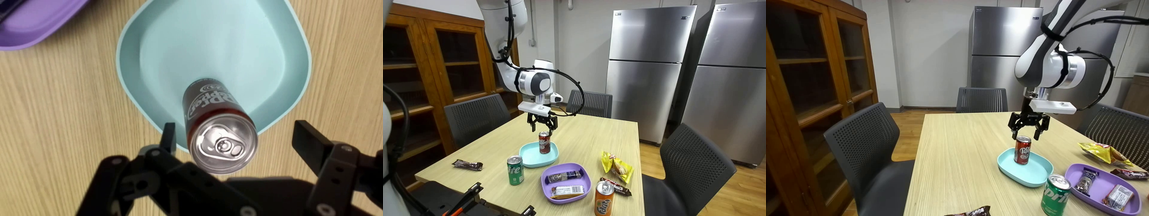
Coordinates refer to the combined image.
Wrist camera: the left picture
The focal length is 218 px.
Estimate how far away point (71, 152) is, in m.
0.277
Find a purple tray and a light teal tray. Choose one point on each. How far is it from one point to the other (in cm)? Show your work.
Purple tray: pixel (39, 25), depth ≈ 22.3 cm
Light teal tray: pixel (215, 44), depth ≈ 24.8 cm
Gap across the image ≈ 18.3 cm
Depth gap = 24.8 - 22.3 = 2.5 cm
Straight-line distance = sqrt(gap across the image^2 + depth gap^2) = sqrt(18.3^2 + 2.5^2) = 18.5 cm
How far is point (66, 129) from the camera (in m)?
0.266
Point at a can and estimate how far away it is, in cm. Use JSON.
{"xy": [209, 100], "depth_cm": 18.4}
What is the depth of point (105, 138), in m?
0.275
